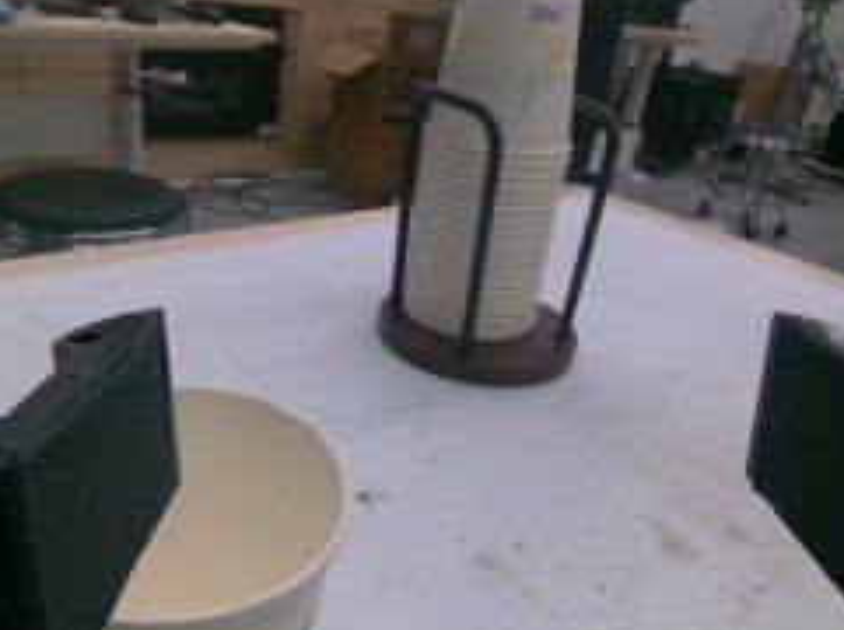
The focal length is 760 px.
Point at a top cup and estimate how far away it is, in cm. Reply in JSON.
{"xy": [516, 19], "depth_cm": 32.5}
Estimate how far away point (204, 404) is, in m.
0.18
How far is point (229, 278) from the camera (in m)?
0.45
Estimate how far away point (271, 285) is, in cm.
44.7
